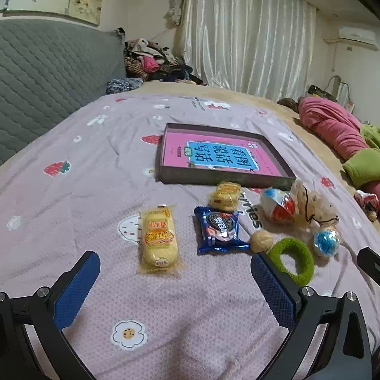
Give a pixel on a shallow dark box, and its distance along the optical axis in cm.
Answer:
[217,179], 34.6 cm

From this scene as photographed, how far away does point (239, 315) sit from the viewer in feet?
0.514

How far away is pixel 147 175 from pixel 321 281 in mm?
360

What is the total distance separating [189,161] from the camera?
402 mm

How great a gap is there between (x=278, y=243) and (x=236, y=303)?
0.105 meters

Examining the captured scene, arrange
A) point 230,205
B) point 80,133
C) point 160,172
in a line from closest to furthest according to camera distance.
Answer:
point 230,205 < point 160,172 < point 80,133

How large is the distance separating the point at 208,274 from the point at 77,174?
0.983 feet

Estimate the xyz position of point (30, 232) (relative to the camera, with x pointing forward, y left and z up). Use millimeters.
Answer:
(186, 239, -60)

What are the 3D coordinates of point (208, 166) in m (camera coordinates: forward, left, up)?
(0.396, -0.041, 0.052)

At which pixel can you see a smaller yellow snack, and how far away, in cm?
[225,197], 26.7 cm

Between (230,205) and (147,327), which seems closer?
(147,327)

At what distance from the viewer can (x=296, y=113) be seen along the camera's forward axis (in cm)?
129.8

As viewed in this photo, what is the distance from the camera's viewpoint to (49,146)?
0.374 metres

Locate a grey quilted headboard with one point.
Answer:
(4,81)

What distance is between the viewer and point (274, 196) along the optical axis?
0.264m

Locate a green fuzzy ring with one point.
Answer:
(291,260)

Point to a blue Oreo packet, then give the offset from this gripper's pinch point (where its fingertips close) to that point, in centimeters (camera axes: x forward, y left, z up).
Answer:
(219, 230), offset (10.7, -4.9, -1.2)

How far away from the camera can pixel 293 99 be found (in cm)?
249.4

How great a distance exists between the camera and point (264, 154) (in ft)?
1.581

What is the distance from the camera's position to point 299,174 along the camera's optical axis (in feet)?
1.408

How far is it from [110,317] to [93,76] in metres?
1.209

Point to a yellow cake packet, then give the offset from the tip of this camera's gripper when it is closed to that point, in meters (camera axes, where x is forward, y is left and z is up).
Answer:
(159, 239), offset (0.078, 0.027, -0.016)

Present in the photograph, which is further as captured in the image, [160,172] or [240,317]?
[160,172]
